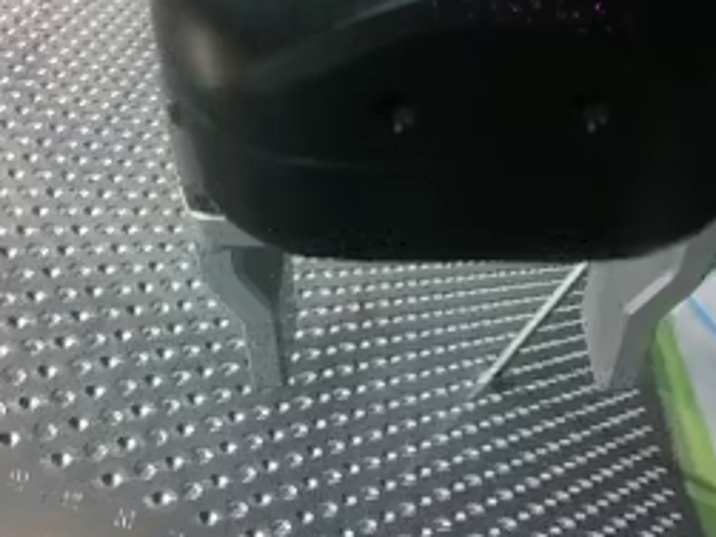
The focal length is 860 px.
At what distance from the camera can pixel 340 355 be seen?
0.466 m

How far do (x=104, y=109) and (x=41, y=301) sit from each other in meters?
0.190

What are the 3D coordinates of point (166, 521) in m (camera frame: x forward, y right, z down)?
(0.326, -0.073, 0.096)

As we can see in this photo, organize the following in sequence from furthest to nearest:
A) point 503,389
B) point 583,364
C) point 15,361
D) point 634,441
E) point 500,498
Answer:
point 583,364 > point 634,441 > point 503,389 > point 500,498 > point 15,361

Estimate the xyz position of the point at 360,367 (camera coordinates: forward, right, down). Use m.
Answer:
(0.472, 0.002, 0.054)

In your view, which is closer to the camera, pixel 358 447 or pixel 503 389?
pixel 358 447

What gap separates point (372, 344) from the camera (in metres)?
0.491

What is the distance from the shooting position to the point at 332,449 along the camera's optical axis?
409 mm

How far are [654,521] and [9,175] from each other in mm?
404

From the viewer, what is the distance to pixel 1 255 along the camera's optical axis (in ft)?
1.297

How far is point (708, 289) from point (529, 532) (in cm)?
57.4

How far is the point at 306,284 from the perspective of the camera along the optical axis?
50.6cm

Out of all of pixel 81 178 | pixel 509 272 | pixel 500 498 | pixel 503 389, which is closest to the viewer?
pixel 500 498

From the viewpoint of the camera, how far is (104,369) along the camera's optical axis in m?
0.370

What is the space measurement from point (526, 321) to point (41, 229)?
34.0cm

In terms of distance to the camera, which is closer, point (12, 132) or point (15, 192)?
point (15, 192)

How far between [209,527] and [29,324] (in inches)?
4.59

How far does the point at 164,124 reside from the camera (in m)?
0.565

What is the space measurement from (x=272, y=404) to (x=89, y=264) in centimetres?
11.0

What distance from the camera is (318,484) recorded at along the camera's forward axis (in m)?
0.381

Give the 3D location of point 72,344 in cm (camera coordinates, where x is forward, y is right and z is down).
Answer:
(37.3, -12.2, 3.2)

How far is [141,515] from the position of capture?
0.322 metres
